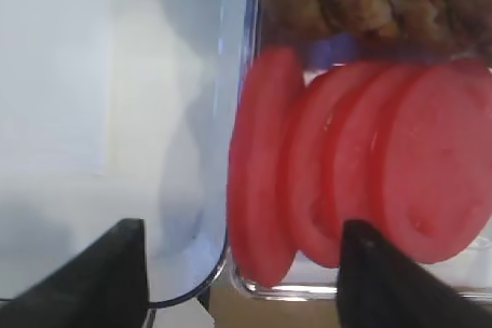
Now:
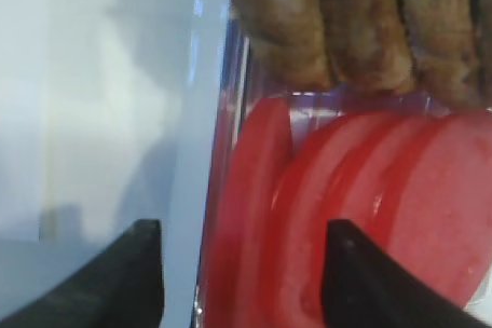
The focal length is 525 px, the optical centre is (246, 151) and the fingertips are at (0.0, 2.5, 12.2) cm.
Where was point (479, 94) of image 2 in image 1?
[451, 33]
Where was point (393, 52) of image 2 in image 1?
out of view
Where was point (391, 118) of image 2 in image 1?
[385, 66]
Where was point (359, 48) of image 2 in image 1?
out of view
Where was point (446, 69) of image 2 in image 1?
[418, 11]
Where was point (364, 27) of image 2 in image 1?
out of view
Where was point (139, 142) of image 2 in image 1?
[183, 96]
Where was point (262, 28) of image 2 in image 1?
out of view
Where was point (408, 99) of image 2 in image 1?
[400, 50]
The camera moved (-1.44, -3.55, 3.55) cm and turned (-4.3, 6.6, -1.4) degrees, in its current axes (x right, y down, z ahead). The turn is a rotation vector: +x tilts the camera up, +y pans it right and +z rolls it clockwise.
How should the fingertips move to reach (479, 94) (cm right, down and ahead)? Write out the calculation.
In image 1: (451, 33)
Lens distortion: small
Without the rotation = (451, 33) rotated by (4.3, -6.6, 1.4) degrees = (390, 0)
Parallax in y = 0 − 94 = -94 px
Pixels from centre = 0 − 151 = -151 px
Depth = (focal length × move down − pixels from centre × move ahead) ÷ parallax = (525 × (-3.55) − (-151) × 3.55) ÷ (-94) = (-1863.75 − (-536.05)) ÷ (-94) = -1327.7 ÷ (-94) = 14.1 cm
Right of the camera = (x − centre x) × depth ÷ focal length = (479 − 246) × 14.1 ÷ 525 = 6.3 cm
Down from the camera = (y − centre y) × depth ÷ focal length = (94 − 151) × 14.1 ÷ 525 = -1.5 cm
From the fingertips = (right, down, depth) − fingertips = (6.3, -1.5, 14.1) − (0.0, 2.5, 12.2) = (6.3, -4.0, 1.9) cm
Would the fingertips close on that exact spot? no
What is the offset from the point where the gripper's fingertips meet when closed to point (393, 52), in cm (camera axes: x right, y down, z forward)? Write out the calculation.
In image 1: out of view, so can't triangulate
Estimated depth ≈ 12.7 cm
Right of the camera = (x − centre x) × depth ÷ focal length = (393 − 246) × 12.7 ÷ 525 = 3.6 cm
Down from the camera = (y − centre y) × depth ÷ focal length = (52 − 151) × 12.7 ÷ 525 = -2.4 cm
From the fingertips = (right, down, depth) − fingertips = (3.6, -2.4, 12.7) − (0.0, 2.5, 12.2) = (3.6, -4.9, 0.5) cm
Would the fingertips close on that exact spot? no
